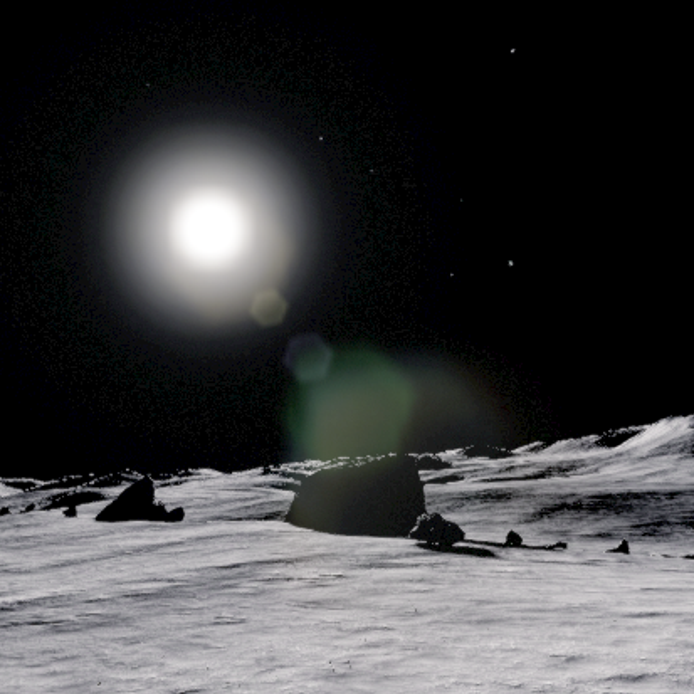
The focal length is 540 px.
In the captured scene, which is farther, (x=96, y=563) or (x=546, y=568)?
(x=96, y=563)

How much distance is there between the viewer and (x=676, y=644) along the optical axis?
9359 mm

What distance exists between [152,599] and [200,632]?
206 inches

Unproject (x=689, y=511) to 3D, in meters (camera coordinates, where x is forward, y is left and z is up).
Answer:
(76.92, -43.91, -21.77)

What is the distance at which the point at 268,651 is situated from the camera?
10.0 metres

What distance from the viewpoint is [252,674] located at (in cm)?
866

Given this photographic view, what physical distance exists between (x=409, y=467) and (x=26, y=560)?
30454mm

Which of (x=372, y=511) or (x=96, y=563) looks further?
(x=372, y=511)

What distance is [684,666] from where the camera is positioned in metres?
8.16

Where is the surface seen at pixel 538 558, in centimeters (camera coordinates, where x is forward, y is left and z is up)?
(2176, -706, -815)

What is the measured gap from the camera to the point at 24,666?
32.3ft

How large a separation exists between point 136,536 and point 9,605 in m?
23.8

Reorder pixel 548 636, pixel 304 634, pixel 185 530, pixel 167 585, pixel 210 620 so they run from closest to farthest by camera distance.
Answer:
pixel 548 636
pixel 304 634
pixel 210 620
pixel 167 585
pixel 185 530

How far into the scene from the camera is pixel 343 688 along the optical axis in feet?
25.6

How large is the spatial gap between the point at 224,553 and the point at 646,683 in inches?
884

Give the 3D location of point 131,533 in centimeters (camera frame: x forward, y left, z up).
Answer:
(4260, 1786, -1548)

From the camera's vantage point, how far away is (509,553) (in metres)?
23.2

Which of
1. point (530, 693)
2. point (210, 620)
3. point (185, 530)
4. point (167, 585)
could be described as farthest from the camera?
point (185, 530)

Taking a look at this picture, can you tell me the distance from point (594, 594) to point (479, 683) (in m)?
7.99

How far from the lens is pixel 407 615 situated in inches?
487

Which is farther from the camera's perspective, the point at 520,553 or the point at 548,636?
the point at 520,553

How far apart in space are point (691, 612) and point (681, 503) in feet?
271

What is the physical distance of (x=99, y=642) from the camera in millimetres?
11351
